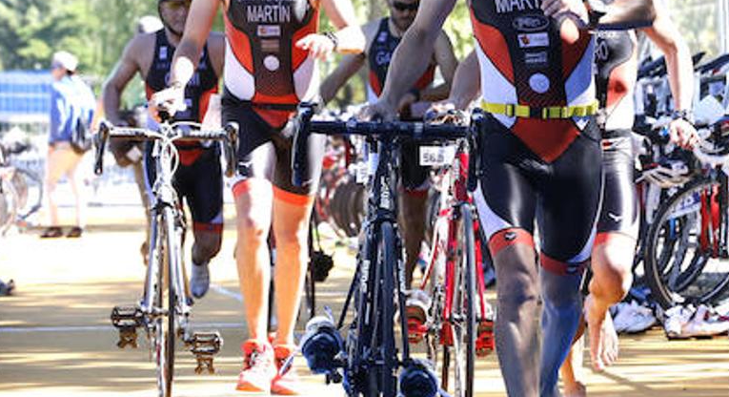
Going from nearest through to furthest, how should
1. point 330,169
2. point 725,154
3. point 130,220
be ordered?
point 725,154 → point 330,169 → point 130,220

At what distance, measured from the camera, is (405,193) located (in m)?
11.8

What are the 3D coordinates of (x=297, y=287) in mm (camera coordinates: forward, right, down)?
(9989, -278, 371)

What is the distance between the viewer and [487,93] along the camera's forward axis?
24.3ft

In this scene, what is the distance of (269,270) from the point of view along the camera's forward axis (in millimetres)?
10049

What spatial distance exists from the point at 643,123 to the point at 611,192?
3.17m

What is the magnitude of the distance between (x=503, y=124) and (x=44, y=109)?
37758 millimetres

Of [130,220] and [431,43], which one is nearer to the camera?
[431,43]

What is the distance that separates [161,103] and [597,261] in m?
2.22

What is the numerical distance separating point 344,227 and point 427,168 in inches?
291

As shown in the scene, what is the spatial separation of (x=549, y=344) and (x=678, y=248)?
4.93 meters

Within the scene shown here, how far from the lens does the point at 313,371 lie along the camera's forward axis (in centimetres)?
736

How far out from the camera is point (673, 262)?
1223cm

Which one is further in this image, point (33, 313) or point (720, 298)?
point (33, 313)

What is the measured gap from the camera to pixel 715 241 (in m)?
12.0

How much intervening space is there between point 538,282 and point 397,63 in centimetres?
81

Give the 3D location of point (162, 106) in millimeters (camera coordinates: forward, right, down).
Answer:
(9495, -797, -363)

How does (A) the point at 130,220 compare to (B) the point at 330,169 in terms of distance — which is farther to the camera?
(A) the point at 130,220

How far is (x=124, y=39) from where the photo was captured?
153 ft

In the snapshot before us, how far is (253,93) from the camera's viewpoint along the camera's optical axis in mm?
9982

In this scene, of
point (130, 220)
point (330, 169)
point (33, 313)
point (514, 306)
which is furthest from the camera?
point (130, 220)

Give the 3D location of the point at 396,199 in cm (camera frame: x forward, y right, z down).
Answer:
(701, 9, 0)

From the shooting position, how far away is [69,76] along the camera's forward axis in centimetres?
2375
